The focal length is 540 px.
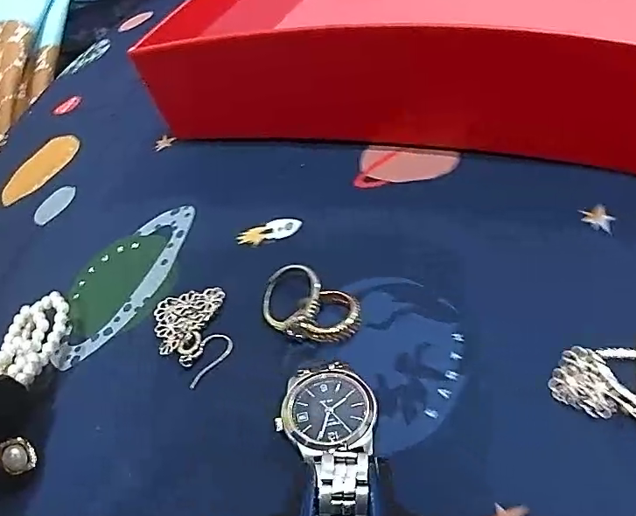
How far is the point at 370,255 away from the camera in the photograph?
16.5 cm

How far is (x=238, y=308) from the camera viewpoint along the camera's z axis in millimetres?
166

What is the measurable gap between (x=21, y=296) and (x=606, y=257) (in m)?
0.22

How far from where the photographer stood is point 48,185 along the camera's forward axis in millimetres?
253

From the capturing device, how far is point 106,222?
0.21 meters

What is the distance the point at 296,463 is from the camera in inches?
5.06

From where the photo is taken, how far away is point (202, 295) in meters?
0.17

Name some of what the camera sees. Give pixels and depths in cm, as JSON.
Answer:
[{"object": "open red box", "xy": [471, 82], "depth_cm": 15.9}, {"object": "wristwatch", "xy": [330, 416], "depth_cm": 13.1}, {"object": "small pearl stud", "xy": [17, 456], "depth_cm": 14.0}]

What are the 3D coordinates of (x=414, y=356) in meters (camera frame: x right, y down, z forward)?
(0.025, 0.026, 0.140)

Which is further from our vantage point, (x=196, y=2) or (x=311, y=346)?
(x=196, y=2)

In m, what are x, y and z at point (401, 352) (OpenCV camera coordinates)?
(0.022, 0.025, 0.142)

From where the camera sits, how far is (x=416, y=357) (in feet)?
0.46

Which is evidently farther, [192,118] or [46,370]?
[192,118]

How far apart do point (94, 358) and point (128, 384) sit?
0.02 meters

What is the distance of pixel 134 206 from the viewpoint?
21.6cm

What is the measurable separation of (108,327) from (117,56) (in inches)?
10.05

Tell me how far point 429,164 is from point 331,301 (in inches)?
2.47

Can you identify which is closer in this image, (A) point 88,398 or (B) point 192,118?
(A) point 88,398
